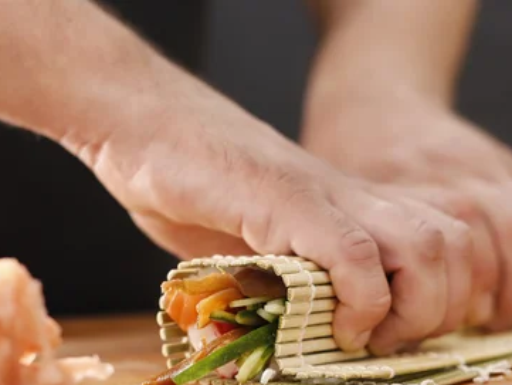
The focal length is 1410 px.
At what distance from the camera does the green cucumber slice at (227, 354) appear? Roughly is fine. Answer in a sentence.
The camera's distance to the green cucumber slice at (227, 354) comes out to 22 inches.
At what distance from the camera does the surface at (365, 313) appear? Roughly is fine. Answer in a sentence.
The camera's distance to the surface at (365, 313) comes out to 23 inches.
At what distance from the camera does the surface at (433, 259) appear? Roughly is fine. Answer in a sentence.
The camera's distance to the surface at (433, 259) comes out to 24 inches.
